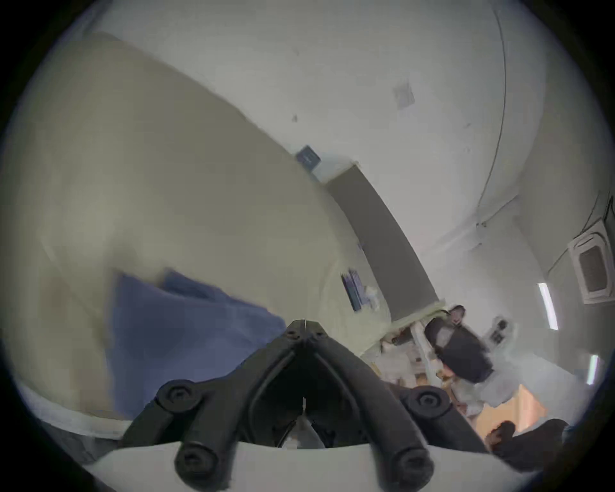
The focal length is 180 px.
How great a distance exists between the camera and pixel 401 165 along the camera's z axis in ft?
5.060

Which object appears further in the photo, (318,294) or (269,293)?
(318,294)

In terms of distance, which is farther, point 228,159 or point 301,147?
point 301,147

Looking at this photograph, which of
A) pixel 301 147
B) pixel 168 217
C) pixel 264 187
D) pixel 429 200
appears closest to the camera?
pixel 168 217

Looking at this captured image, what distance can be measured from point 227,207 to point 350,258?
64.7 centimetres

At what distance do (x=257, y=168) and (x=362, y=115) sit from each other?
3.197 ft

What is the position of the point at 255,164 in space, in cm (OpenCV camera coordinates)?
(-18.9, -29.6, 59.5)

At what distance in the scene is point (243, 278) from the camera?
31.2cm

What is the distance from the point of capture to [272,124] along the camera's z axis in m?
0.949

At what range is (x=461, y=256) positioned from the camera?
3.791 meters

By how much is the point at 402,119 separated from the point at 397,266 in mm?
1170

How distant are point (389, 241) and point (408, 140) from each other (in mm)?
1054

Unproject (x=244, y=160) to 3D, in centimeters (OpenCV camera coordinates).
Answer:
(-21.1, -28.6, 53.9)

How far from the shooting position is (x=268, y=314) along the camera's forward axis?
30.0 centimetres

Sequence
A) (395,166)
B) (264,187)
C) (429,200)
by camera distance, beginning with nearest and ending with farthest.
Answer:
(264,187), (395,166), (429,200)

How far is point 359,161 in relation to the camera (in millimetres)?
1402

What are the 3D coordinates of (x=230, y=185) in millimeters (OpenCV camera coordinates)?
(-192, -151, 409)

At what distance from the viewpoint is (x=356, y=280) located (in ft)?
2.602

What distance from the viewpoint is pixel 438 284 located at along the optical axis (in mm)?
3947

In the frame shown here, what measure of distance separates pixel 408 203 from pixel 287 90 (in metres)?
2.021

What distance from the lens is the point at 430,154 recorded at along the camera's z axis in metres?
1.468

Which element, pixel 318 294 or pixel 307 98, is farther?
pixel 307 98

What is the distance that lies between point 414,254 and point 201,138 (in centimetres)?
109.8
